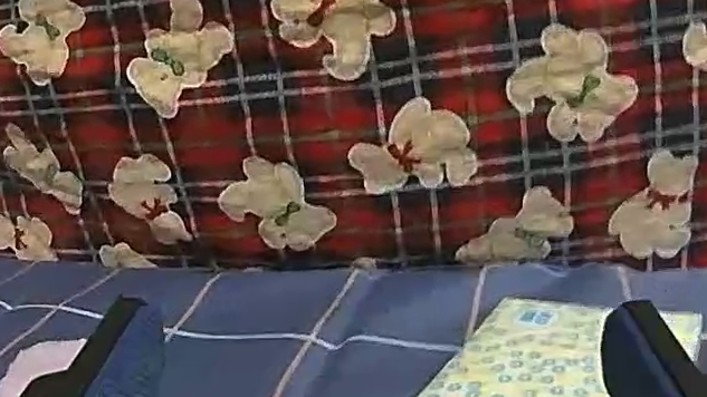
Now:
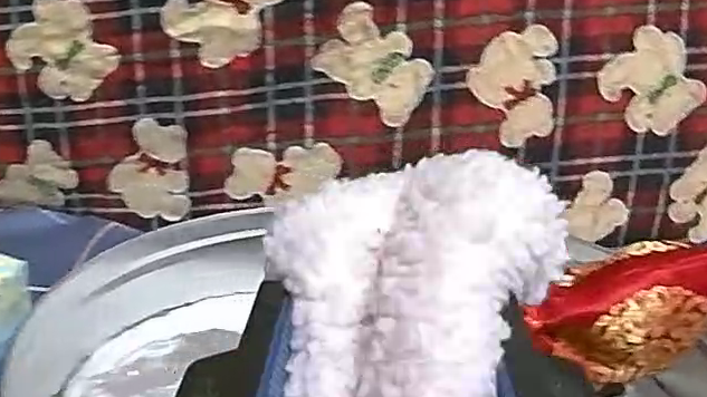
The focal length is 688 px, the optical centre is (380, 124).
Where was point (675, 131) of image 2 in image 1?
out of view
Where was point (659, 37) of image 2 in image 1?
out of view
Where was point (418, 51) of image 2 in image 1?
out of view
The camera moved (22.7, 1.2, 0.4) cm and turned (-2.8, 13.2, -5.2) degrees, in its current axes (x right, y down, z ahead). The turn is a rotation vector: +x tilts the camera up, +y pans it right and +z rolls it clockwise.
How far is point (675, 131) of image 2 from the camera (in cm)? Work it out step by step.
Same point in image 1: out of view, so can't triangulate
Depth ≈ 44.4 cm
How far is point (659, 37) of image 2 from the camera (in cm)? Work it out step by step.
Same point in image 1: out of view, so can't triangulate
Depth ≈ 42.8 cm
